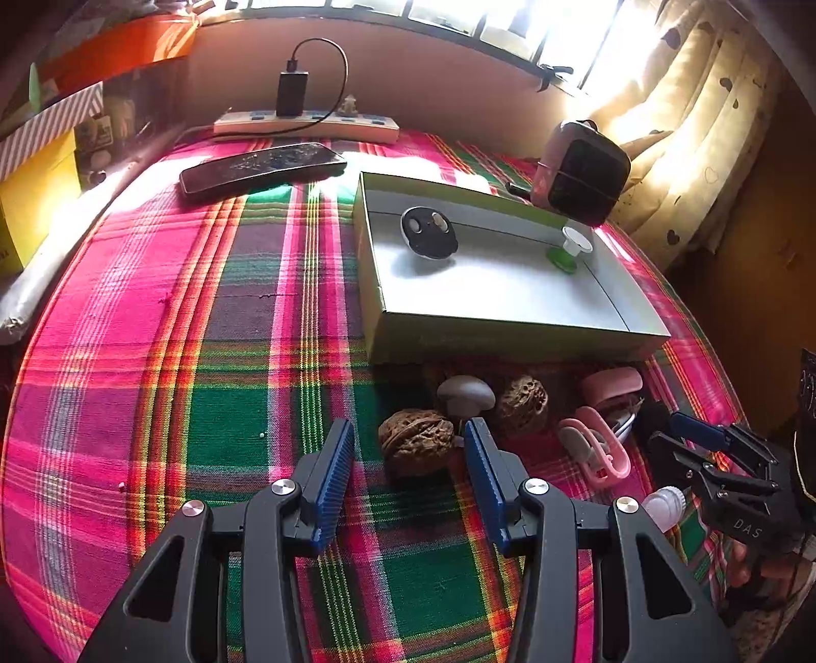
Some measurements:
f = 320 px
### How wide is the walnut at x=414, y=438, so I know how far to open the claw? [metres] Return JSON.
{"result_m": 0.028}

### Which one is more distant from the lens: the power strip at x=363, y=127 or the walnut at x=414, y=438? Return JSON.
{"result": "power strip"}

### What depth would a depth sensor at the camera report for the box at x=497, y=298? [metres] Return JSON.
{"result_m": 0.206}

### distance camera the phone at x=304, y=162
[metres] Return JSON.
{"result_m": 0.250}

